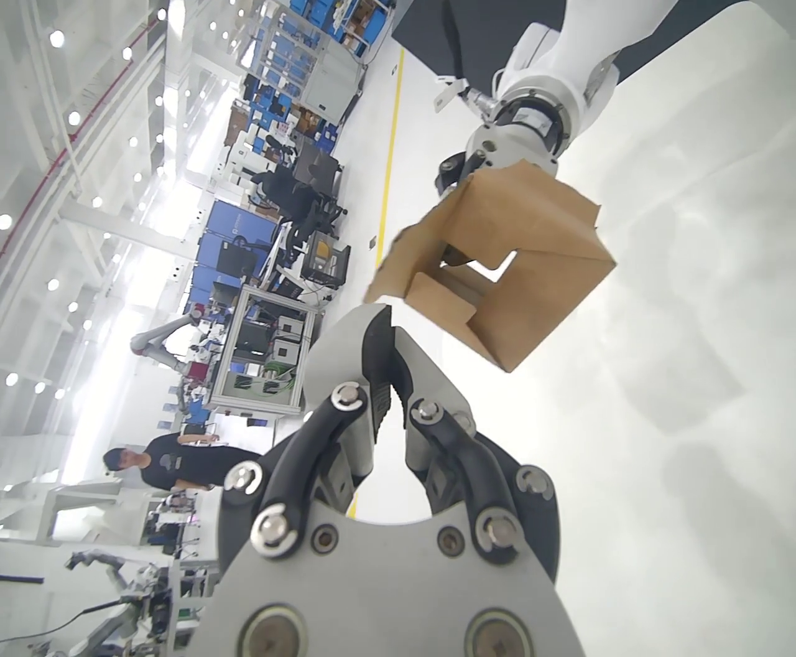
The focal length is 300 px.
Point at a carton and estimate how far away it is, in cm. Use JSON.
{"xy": [527, 275], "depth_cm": 16.0}
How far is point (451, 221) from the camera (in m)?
0.162
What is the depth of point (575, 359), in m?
0.400
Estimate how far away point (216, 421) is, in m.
6.782
